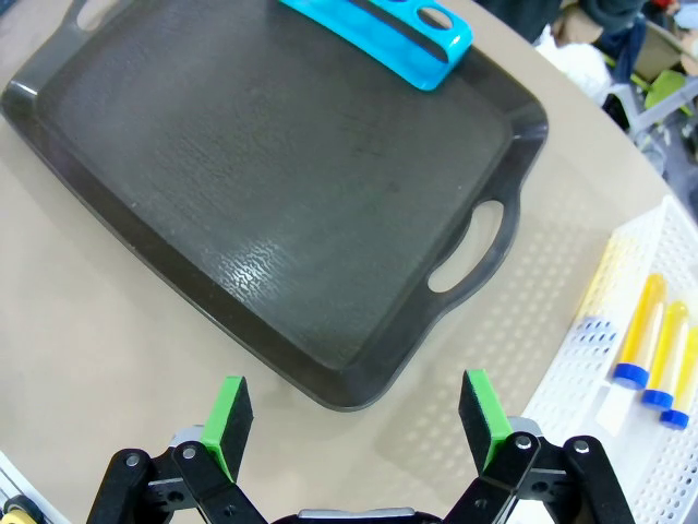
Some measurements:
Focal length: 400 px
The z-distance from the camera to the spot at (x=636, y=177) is 321 mm.
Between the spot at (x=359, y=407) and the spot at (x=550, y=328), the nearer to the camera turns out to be the spot at (x=359, y=407).
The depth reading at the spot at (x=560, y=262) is 290 mm.
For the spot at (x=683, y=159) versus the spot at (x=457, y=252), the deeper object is the spot at (x=683, y=159).
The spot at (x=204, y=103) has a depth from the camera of 263 mm.
